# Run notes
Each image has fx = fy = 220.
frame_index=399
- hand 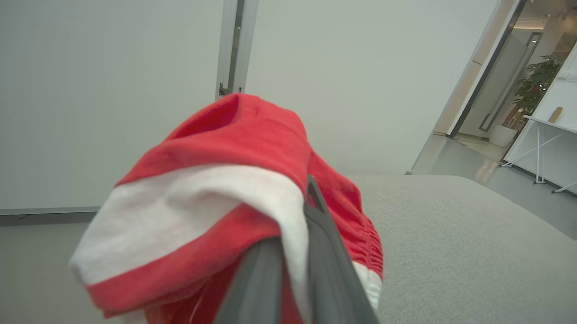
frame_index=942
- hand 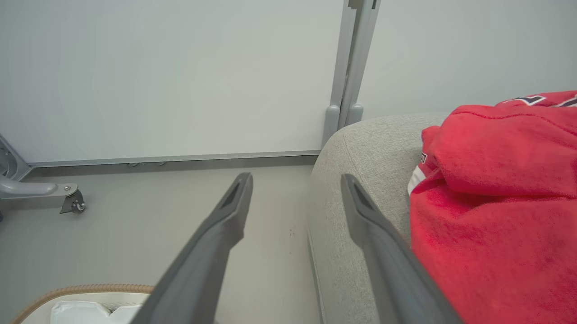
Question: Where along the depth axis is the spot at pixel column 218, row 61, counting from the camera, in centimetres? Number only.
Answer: 51.8

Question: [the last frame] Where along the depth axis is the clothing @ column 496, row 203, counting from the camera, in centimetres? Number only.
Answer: 14.6

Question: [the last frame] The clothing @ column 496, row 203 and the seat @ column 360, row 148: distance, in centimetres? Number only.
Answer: 17.7

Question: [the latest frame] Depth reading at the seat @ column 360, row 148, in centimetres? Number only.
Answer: 31.3

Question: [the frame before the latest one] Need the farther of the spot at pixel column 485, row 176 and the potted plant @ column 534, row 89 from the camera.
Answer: potted plant @ column 534, row 89

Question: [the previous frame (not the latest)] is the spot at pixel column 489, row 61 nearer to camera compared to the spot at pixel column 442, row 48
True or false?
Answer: False.

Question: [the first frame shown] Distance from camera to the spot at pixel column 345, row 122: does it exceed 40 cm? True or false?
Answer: True.

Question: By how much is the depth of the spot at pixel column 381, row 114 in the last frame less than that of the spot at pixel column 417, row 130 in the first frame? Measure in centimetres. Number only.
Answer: 40.4

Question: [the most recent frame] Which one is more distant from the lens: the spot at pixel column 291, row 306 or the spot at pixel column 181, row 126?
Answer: spot at pixel column 181, row 126

